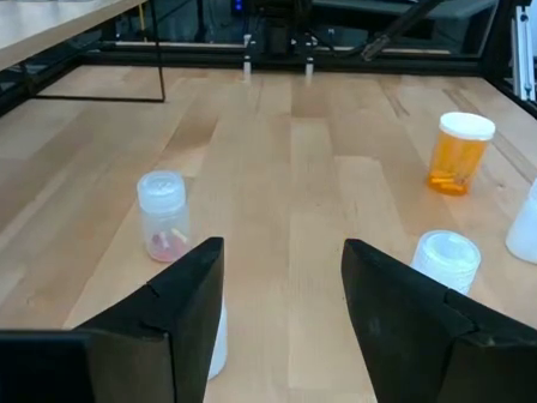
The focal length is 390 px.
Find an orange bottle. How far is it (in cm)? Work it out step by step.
Pixel: (466, 133)
Edges: (452, 195), (470, 114)
Apparent size = sqrt((470 - 452)**2 + (195 - 114)**2) = 83 px
True size ~ 7.5 cm
Distance = focal length * true size / apparent size = 390 * 7.5 / 83 = 35.2 cm
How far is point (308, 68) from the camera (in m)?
0.67
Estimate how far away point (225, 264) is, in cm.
29.0
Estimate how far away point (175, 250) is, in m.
0.29
